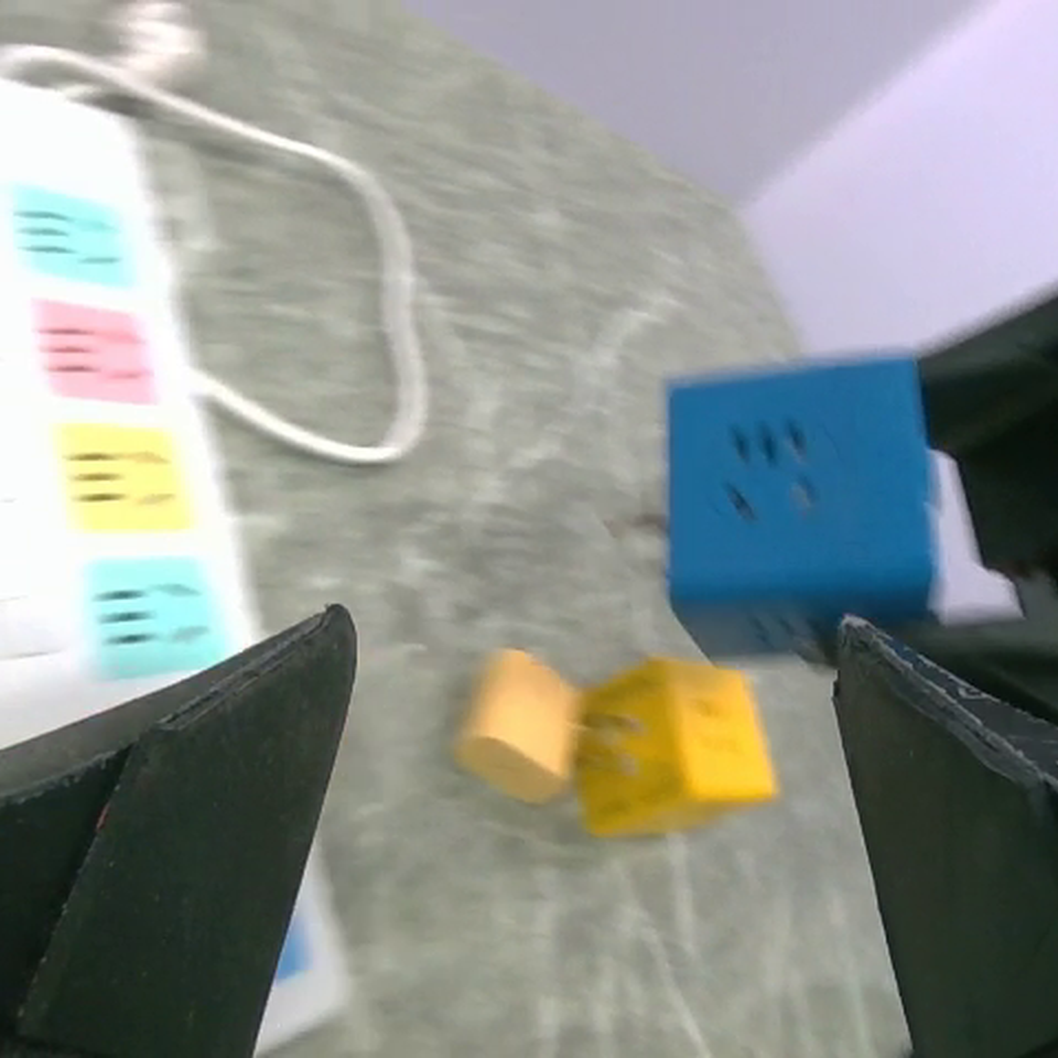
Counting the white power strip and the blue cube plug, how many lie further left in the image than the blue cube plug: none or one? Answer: one
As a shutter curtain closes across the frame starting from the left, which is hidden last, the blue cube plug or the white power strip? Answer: the blue cube plug
